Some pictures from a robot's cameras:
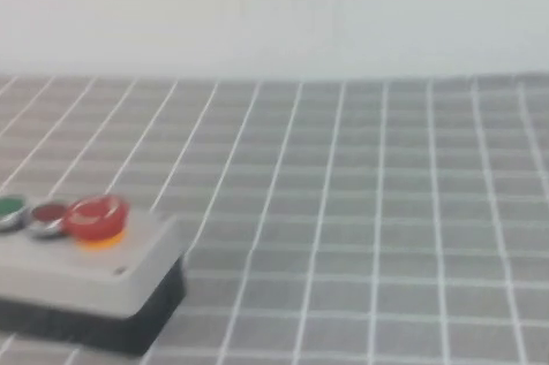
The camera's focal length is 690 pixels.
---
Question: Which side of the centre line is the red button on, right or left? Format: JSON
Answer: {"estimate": "left"}

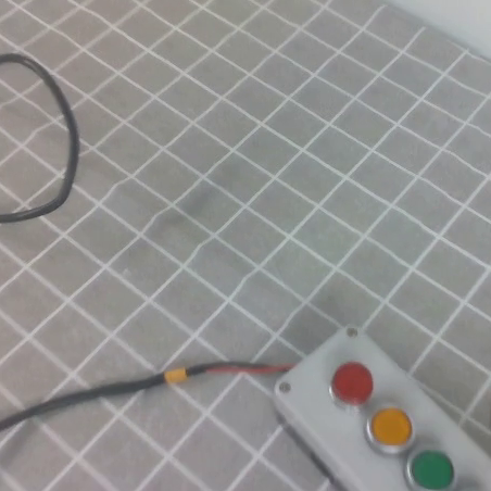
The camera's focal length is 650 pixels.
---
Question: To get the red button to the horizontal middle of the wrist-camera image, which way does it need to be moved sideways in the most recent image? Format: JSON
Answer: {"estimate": "left"}

